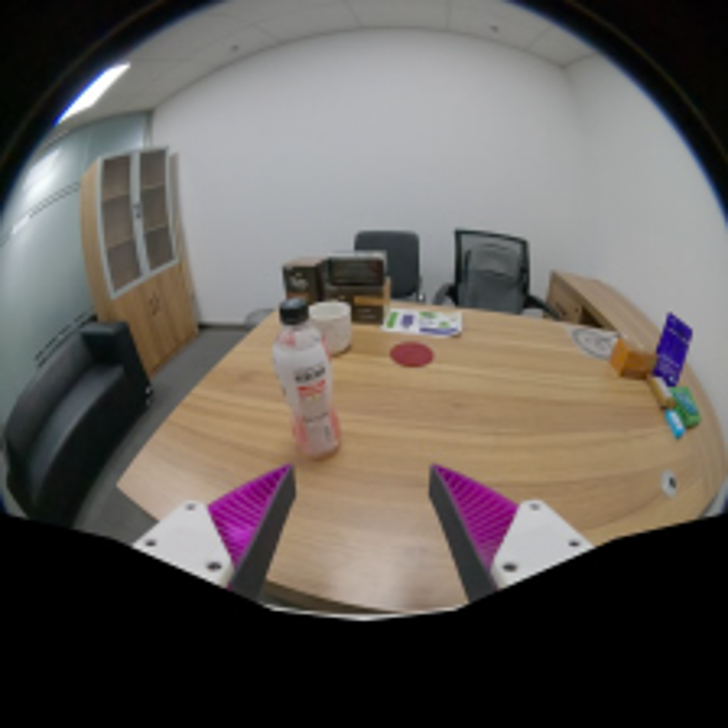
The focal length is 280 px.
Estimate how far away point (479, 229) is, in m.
1.578
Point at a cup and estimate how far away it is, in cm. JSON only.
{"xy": [333, 320], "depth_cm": 53.4}
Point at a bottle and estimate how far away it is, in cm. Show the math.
Position in the image: (300, 362)
Opposite edges: (282, 384), (329, 371)
Apparent size = √((329 - 282)² + (384 - 371)²) = 49 px
Real size ≈ 5.3 cm
Depth = focal length · real size / apparent size = 280 · 5.3 / 49 = 30.3 cm
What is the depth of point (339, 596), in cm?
21.0
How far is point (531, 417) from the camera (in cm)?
40.8
